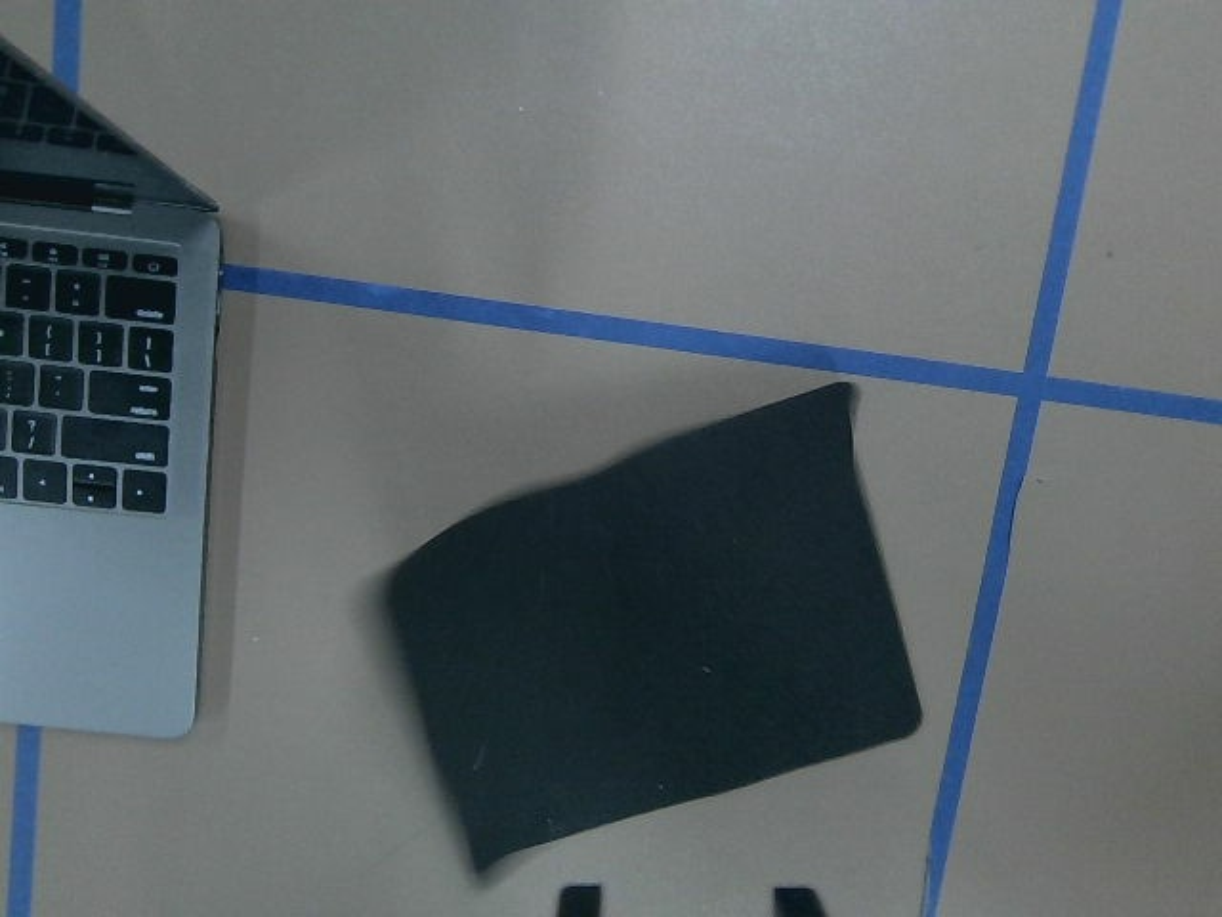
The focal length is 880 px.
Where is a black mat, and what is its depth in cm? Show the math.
Location: (659, 623)
Endpoints: (416, 706), (879, 557)
Apparent span = √((879 − 416)² + (706 − 557)²) = 486 px
Physical span ≈ 20.3 cm
Distance = focal length × physical span ÷ apparent span = 880 × 20.3 ÷ 486 = 36.8 cm
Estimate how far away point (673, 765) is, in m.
0.376
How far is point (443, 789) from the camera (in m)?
0.375
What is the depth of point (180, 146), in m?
0.337
